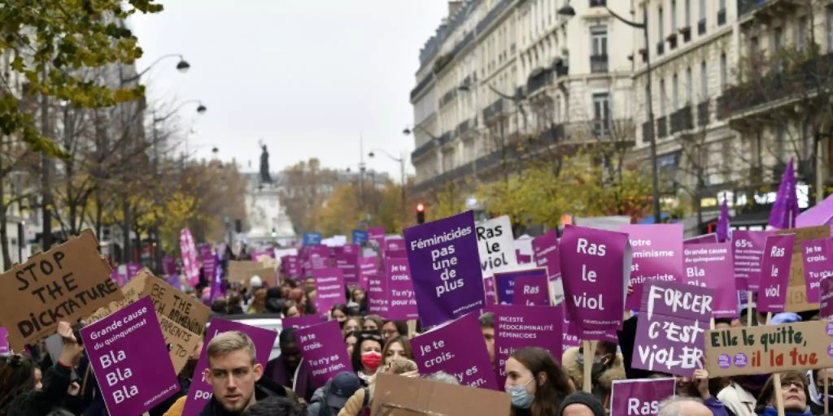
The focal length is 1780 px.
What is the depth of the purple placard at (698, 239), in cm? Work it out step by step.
Opposite edges: (683, 240), (716, 238)
Physical size ≈ 32.5 cm
Apparent size = √((716 − 683)² + (240 − 238)²) = 33 px
Depth = focal length × physical size / apparent size = 1780 × 32.5 / 33 = 1753.0 cm
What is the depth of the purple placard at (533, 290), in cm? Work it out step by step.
Opposite edges: (513, 290), (548, 290)
Physical size ≈ 29.9 cm
Apparent size = 548 − 513 = 35 px
Depth = focal length × physical size / apparent size = 1780 × 29.9 / 35 = 1520.6 cm
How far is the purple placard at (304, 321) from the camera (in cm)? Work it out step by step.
Opposite edges: (281, 324), (326, 318)
Physical size ≈ 36.1 cm
Apparent size = √((326 − 281)² + (324 − 318)²) = 45 px
Depth = focal length × physical size / apparent size = 1780 × 36.1 / 45 = 1428.0 cm
